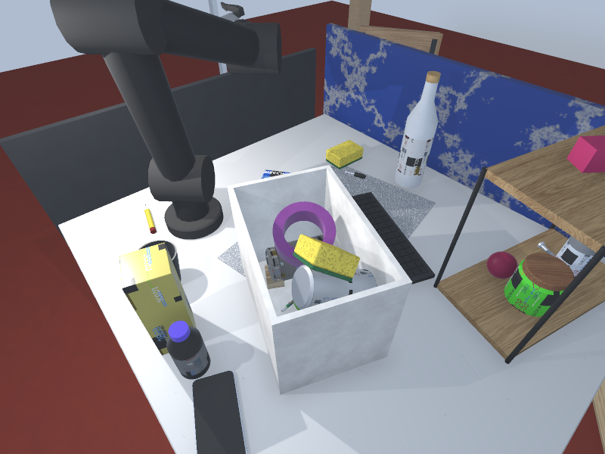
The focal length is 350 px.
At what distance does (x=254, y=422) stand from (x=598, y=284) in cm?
73.9

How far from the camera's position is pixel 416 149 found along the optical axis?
911 mm

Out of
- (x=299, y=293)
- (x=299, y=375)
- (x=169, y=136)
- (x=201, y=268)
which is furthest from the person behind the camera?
(x=201, y=268)

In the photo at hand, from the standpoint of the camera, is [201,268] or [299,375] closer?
[299,375]

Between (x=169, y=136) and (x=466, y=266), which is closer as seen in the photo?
(x=169, y=136)

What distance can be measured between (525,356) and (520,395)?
0.078 meters

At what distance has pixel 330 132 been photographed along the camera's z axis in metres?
1.223

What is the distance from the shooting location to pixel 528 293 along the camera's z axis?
65.1cm

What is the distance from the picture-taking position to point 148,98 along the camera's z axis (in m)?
0.595

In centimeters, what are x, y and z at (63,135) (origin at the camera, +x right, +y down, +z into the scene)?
(-57.7, -22.2, 85.5)

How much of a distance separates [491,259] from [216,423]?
604 mm

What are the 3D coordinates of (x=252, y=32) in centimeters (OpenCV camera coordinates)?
(-10.6, -40.8, 74.6)

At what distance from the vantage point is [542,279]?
627 millimetres

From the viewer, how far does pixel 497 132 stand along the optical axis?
2.841 feet

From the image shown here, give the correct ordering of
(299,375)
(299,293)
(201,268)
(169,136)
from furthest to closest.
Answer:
(201,268)
(169,136)
(299,375)
(299,293)

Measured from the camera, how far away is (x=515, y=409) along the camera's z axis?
1.885ft

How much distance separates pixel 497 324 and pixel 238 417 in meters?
0.497

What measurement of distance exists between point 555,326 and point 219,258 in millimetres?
690

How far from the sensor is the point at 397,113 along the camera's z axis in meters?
1.070

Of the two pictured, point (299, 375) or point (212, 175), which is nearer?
point (299, 375)

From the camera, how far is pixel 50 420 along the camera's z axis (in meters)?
1.291

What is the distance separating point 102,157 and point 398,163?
79.8cm

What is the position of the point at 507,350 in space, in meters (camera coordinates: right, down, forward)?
(0.367, 0.221, 0.633)
